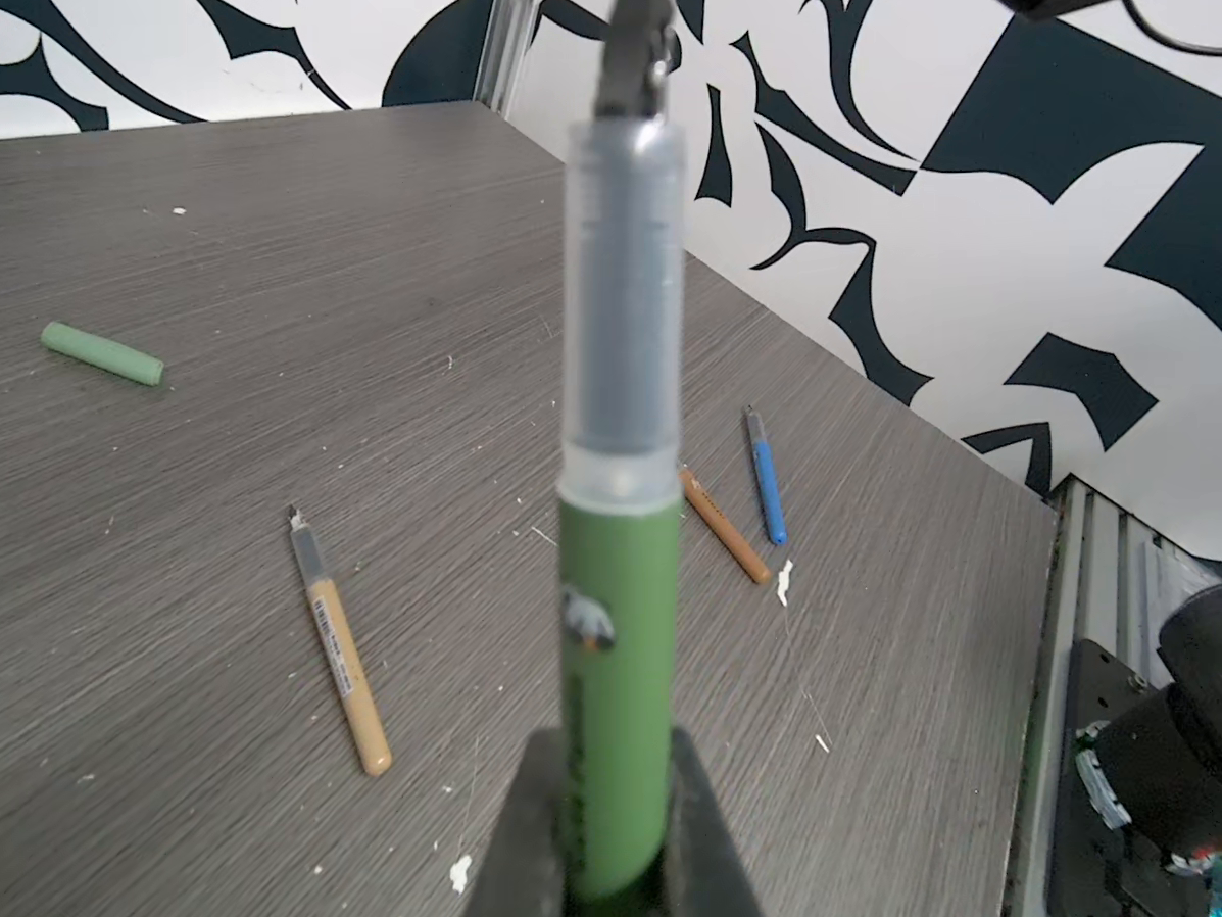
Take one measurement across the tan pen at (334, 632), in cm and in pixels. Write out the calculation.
Physical size ≈ 12.3 cm
Edge pixels: (292, 507), (381, 772)
Size in pixels = sqrt((381 - 292)^2 + (772 - 507)^2) = 280 px
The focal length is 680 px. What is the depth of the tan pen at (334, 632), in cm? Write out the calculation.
Distance from the camera = focal length * physical size / size in pixels = 680 * 12.3 / 280 = 29.9 cm
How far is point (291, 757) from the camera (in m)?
0.259
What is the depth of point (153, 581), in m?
0.287
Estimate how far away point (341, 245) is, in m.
0.506
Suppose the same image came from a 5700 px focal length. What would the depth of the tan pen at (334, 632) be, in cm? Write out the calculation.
Distance from the camera = focal length * physical size / size in pixels = 5700 * 12.3 / 280 = 250.4 cm
